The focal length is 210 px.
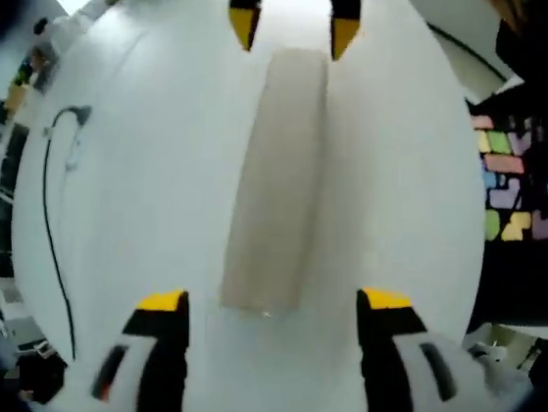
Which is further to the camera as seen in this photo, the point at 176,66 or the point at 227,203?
the point at 176,66

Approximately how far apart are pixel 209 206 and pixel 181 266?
60 millimetres

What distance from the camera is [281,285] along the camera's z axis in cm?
13.6

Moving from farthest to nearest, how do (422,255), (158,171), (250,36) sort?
(158,171) > (422,255) > (250,36)

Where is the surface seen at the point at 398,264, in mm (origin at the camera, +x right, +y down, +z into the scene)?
(108, 51, 150)

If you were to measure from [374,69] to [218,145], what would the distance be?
0.649 feet

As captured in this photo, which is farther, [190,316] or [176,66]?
[176,66]

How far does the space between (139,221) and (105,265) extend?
0.272ft

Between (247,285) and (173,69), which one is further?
(173,69)

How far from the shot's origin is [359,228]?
157mm

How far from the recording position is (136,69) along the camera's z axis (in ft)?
0.694

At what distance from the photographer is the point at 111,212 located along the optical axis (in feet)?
0.589

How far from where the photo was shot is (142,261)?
0.553 feet

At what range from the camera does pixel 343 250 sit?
0.511ft

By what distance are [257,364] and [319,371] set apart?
0.189 feet

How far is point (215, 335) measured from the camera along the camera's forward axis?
15.4 cm

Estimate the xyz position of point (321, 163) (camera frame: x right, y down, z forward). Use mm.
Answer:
(39, -36, 166)

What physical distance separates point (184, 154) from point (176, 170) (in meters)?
0.017

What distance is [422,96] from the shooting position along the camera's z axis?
0.169 meters

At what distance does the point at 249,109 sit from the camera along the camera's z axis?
0.180 meters

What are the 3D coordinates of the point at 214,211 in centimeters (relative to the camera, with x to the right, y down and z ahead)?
(-5.1, 0.5, 16.9)

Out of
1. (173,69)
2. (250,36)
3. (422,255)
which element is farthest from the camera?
(173,69)

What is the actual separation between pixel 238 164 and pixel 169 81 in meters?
0.157
